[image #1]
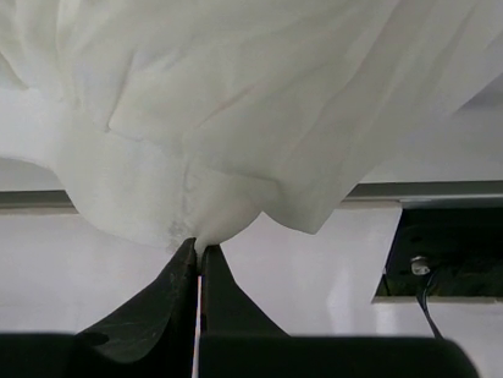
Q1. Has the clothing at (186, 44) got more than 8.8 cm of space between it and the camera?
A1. yes

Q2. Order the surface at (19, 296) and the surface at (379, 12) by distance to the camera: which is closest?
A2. the surface at (379, 12)

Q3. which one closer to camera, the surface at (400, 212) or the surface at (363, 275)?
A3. the surface at (400, 212)

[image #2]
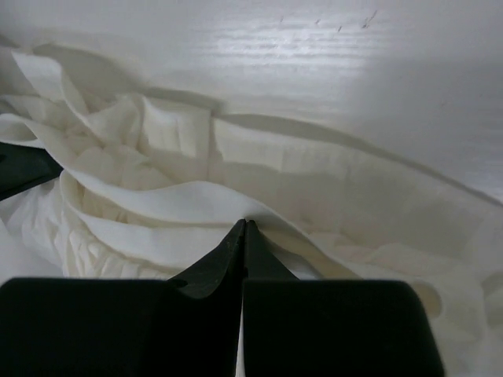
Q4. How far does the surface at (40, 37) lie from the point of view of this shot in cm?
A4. 19.5 cm

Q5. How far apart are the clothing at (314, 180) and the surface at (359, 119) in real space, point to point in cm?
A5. 3.6 cm

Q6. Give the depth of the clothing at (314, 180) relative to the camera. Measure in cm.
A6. 15.1 cm

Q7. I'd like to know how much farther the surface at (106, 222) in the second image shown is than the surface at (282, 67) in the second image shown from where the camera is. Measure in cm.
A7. 5.3 cm

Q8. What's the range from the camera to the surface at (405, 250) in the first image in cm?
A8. 27.9 cm

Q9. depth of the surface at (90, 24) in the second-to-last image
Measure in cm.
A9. 14.9 cm

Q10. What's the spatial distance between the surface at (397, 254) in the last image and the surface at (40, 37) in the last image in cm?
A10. 24.6 cm

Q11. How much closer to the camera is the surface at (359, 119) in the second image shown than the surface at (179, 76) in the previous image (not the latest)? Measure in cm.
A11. 2.4 cm

